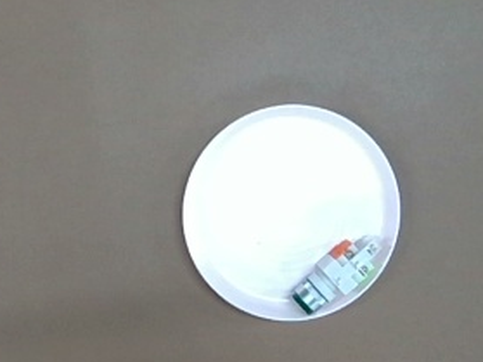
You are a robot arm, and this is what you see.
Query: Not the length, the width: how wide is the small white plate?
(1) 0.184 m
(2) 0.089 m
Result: (1) 0.184 m
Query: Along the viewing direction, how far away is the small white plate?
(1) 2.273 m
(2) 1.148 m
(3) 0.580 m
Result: (3) 0.580 m
